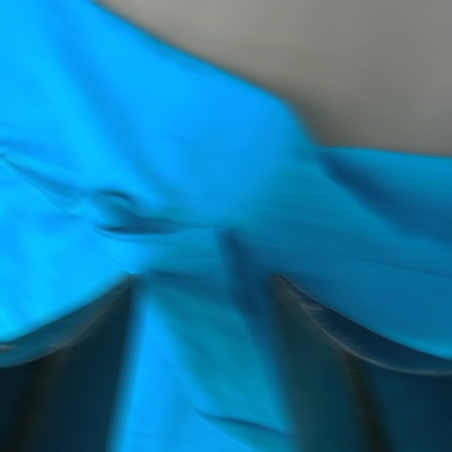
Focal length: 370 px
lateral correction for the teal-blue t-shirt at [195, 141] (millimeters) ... left: 4
